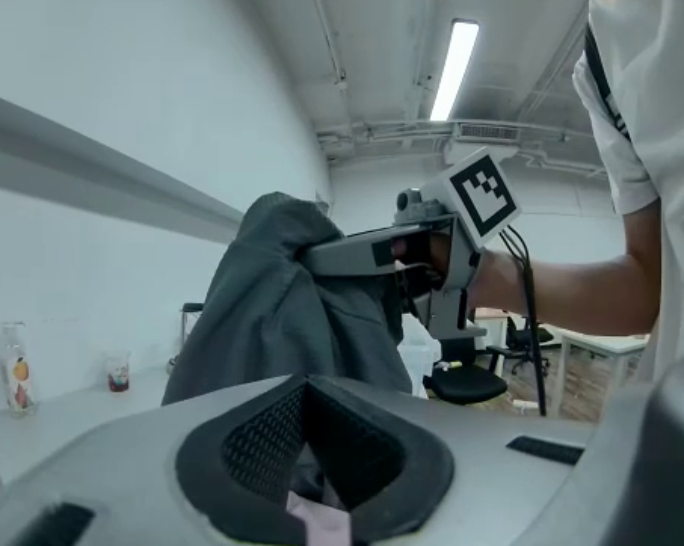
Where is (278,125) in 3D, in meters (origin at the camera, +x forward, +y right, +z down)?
(1.547, -0.465, -1.160)

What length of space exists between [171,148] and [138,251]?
1.326 ft

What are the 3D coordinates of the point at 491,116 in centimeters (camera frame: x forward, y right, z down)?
(258.0, 214.6, -210.1)

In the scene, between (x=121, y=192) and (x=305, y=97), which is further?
(x=305, y=97)

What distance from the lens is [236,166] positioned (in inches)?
40.74

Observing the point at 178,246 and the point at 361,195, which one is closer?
the point at 178,246

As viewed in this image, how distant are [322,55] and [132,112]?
195.6cm

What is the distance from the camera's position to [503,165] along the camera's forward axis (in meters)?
3.040

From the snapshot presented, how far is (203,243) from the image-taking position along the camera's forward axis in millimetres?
1014

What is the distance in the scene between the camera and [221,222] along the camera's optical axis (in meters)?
1.156

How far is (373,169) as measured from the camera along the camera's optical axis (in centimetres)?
336.8

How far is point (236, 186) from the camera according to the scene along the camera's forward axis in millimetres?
1043

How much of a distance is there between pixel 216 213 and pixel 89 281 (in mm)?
743

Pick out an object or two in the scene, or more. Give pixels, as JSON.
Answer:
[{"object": "grey garment", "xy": [277, 311]}]

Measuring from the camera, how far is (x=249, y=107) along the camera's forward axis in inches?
44.23

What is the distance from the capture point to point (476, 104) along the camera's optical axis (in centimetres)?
240.1

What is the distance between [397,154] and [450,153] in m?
0.807
